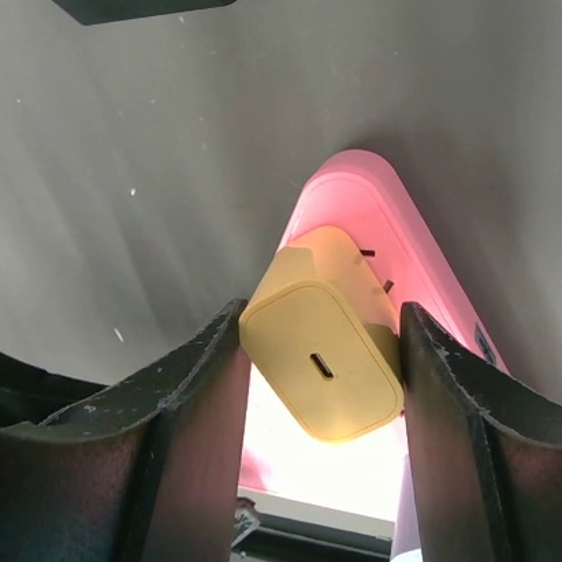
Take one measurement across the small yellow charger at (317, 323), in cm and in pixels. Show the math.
Actual span ≈ 4.9 cm
Edge pixels: (275, 257), (381, 425)
Span in the image = √((381 - 275)² + (425 - 257)²) = 199 px
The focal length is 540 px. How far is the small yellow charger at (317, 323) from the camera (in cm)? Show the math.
Depth = focal length · actual span / span in the image = 540 · 4.9 / 199 = 13.3 cm
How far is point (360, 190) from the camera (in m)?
0.157
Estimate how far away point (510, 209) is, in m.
0.171
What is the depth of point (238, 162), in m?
0.204
